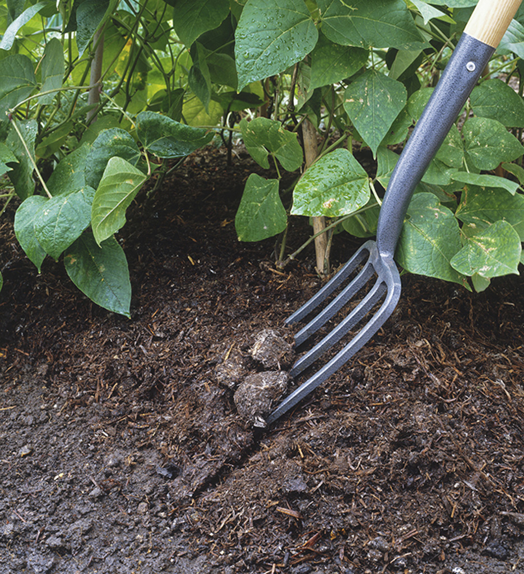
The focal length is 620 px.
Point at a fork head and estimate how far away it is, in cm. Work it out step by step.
Location: (356, 316)
Opposite edges: (269, 423), (385, 256)
Size in the image = sqrt((385 - 269)^2 + (423 - 256)^2) = 203 px
True size: about 21.8 cm
Distance = focal length * true size / size in the image = 620 * 21.8 / 203 = 66.6 cm
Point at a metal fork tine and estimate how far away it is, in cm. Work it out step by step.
Location: (339, 356)
Opposite edges: (268, 425), (399, 296)
Size in the image = sqrt((399 - 268)^2 + (425 - 296)^2) = 184 px
True size: about 18.9 cm
Distance = focal length * true size / size in the image = 620 * 18.9 / 184 = 63.7 cm
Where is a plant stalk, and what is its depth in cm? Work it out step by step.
Location: (319, 219)
Opposite edges: (306, 118), (324, 276)
Size in the image = sqrt((324 - 306)^2 + (276 - 118)^2) = 159 px
True size: about 19.5 cm
Distance = focal length * true size / size in the image = 620 * 19.5 / 159 = 76.0 cm
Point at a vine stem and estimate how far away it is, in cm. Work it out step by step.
Location: (324, 231)
Opposite edges: (277, 265), (376, 203)
Size in the image = sqrt((376 - 277)^2 + (265 - 203)^2) = 117 px
True size: about 14.2 cm
Distance = focal length * true size / size in the image = 620 * 14.2 / 117 = 75.2 cm
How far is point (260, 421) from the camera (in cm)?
64.5
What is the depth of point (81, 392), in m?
0.73
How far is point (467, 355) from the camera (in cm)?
71.0
